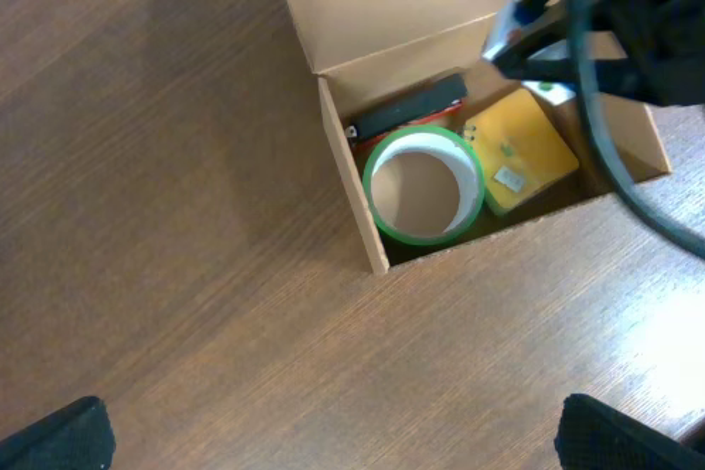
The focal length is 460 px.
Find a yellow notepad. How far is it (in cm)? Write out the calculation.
Pixel: (527, 157)
Edge pixels: (488, 109), (538, 191)
Apparent size = sqrt((538 - 488)**2 + (191 - 109)**2) = 96 px
Real size ~ 7.8 cm
Depth = focal length * real size / apparent size = 460 * 7.8 / 96 = 37.4 cm
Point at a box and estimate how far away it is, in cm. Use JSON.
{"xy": [382, 44], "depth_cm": 29.5}
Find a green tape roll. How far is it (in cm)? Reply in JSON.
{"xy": [429, 140], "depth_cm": 35.1}
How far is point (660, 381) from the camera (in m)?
0.378
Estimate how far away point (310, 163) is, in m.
0.390
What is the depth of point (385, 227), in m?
0.347
